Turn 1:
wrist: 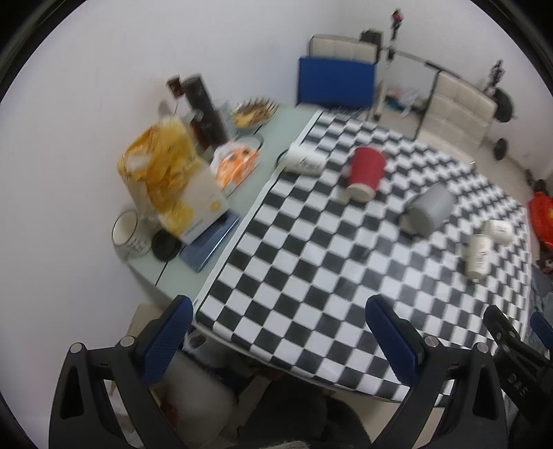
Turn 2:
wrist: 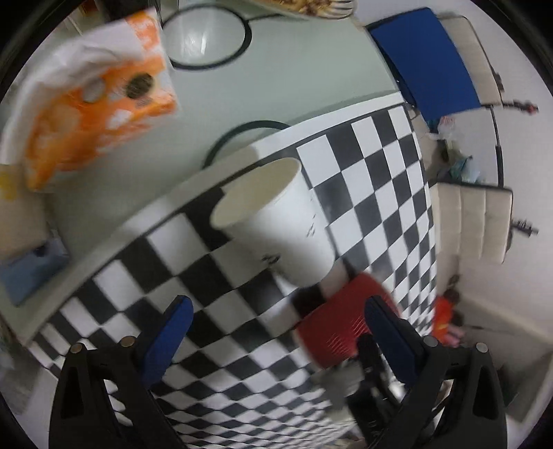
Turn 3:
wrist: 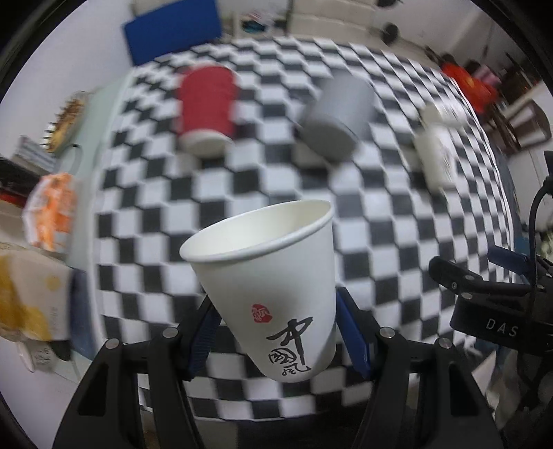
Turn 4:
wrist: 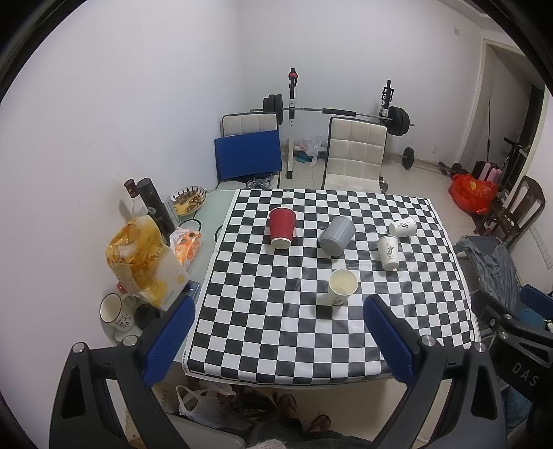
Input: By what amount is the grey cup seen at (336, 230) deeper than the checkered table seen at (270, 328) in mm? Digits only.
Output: 107
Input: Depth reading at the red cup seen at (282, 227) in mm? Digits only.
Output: 647
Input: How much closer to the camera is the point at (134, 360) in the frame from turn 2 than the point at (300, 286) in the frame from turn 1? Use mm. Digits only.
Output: 347
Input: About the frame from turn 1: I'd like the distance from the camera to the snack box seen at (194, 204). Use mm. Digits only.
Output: 406
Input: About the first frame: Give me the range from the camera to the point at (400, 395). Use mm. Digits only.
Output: 280
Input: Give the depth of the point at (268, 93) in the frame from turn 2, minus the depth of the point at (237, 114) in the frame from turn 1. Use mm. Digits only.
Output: -485
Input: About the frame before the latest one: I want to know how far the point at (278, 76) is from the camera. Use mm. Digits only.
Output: 303
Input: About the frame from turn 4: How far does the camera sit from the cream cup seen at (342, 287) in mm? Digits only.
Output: 490
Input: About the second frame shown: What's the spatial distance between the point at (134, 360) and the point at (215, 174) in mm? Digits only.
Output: 151
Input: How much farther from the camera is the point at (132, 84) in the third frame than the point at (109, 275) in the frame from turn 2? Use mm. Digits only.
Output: 146
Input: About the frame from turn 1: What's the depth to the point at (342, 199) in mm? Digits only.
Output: 473
